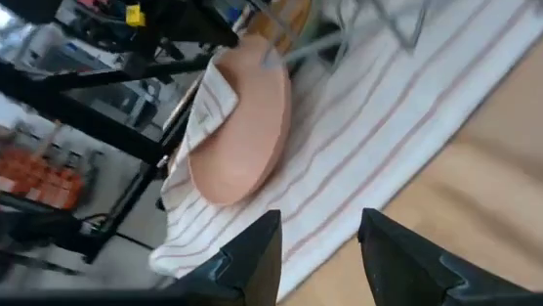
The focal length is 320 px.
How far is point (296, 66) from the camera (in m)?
0.40
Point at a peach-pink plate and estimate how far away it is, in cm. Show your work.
Pixel: (231, 160)
Endpoints: (220, 204), (267, 42)
Size in pixels = √((267 - 220)² + (204 - 42)²) = 169 px
True size ≈ 18.9 cm
Depth = focal length × true size / size in pixels = 320 × 18.9 / 169 = 35.8 cm
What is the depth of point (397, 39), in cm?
29.1
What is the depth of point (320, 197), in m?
0.27
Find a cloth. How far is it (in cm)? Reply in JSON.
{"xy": [381, 110], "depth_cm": 26.8}
